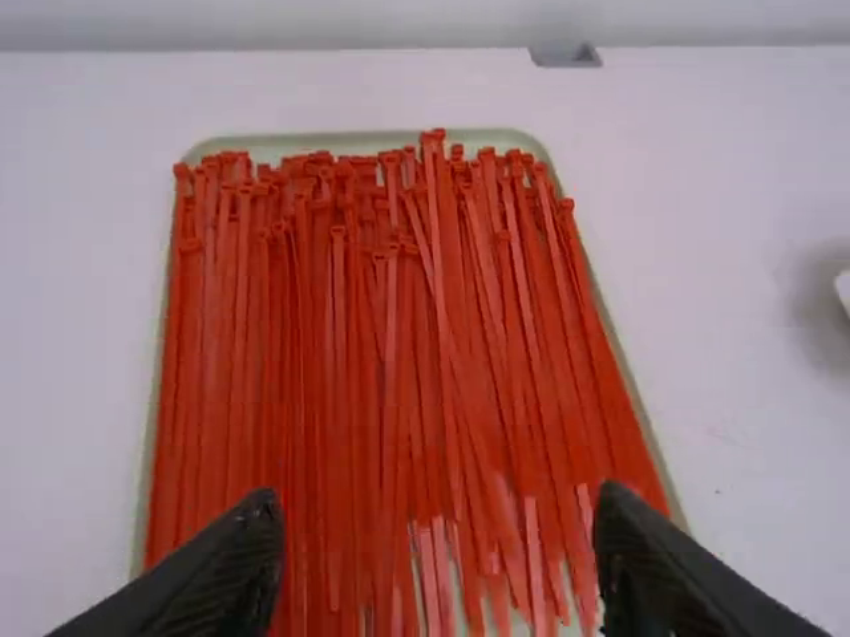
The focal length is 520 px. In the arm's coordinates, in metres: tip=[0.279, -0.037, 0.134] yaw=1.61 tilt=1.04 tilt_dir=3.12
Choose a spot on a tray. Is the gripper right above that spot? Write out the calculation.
Tray: pixel (253, 145)
Spot straight below the gripper: (407, 600)
Gap right in the picture ~ -0.119 m
Gap up in the picture ~ 0.289 m
Picture right, in the arm's axes = (cos(yaw), sin(yaw)) = (cos(1.61), sin(1.61)) = (-0.039, 0.999)
Picture up, in the arm's axes = (-sin(yaw), cos(yaw)) = (-0.999, -0.039)
Move = gap right * picture right + gap up * picture up = -0.119 * (-0.039, 0.999) + 0.289 * (-0.999, -0.039) = (-0.284, -0.130) m
Target = tip + move = (0.279, -0.037) + (-0.284, -0.130) = (-0.005, -0.167) m
Length of the move = sqrt((-0.284)**2 + (-0.130)**2) = 0.312 m
Lined up (within 0.02 m)? 0.312 >= 0.02, so no
